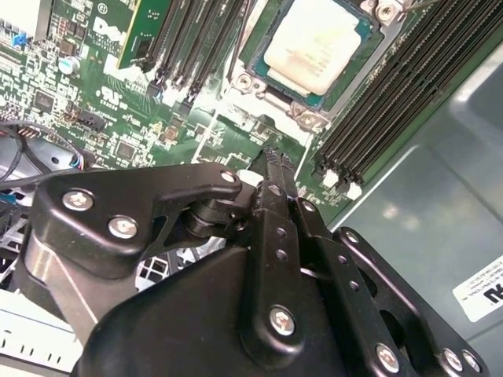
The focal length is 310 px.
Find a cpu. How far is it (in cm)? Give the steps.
Pixel: (314, 43)
Opposite edges: (281, 23), (346, 64)
Size in the image = sqrt((346 - 281)**2 + (64 - 23)**2) = 77 px
True size ~ 4.3 cm
Distance = focal length * true size / size in the image = 310 * 4.3 / 77 = 17.3 cm
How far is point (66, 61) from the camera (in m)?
0.18
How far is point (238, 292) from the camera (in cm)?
7.2
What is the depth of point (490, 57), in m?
0.18
